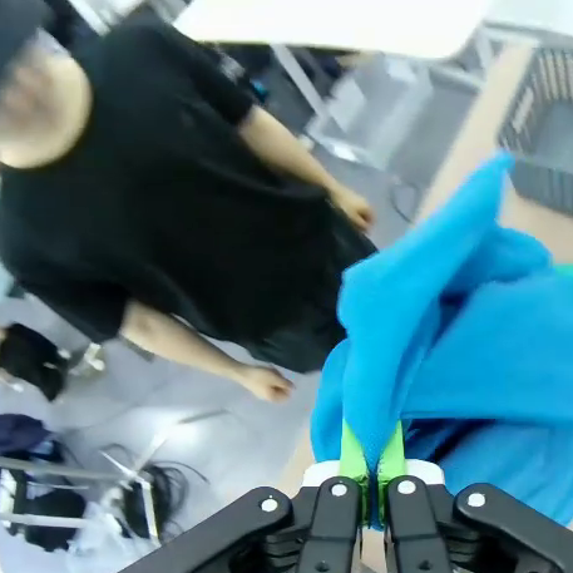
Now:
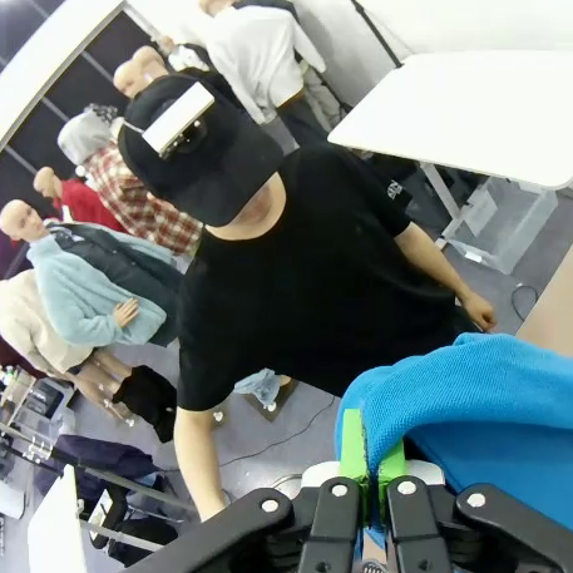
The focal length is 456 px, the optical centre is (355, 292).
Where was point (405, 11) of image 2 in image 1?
out of view
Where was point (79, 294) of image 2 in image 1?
out of view
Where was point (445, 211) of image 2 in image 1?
[307, 104]
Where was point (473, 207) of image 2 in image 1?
[337, 98]
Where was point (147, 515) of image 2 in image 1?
[52, 489]
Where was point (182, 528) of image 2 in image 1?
[89, 494]
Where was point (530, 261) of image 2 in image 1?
[409, 153]
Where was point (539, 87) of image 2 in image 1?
out of view
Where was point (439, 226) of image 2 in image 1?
[302, 122]
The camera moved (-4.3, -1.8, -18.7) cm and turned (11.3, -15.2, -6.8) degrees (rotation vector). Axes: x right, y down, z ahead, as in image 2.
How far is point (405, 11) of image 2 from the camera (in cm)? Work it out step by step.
In image 1: out of view, so can't triangulate
Depth by eye: about 228.8 cm
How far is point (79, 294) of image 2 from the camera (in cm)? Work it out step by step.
In image 1: out of view, so can't triangulate
Depth by eye: about 157.8 cm
